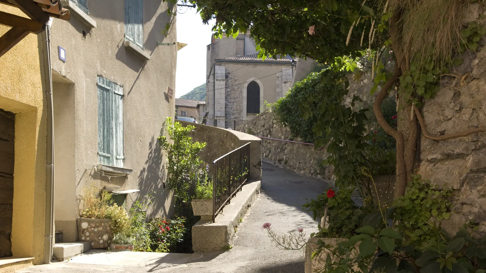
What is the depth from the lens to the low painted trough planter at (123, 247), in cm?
537.1
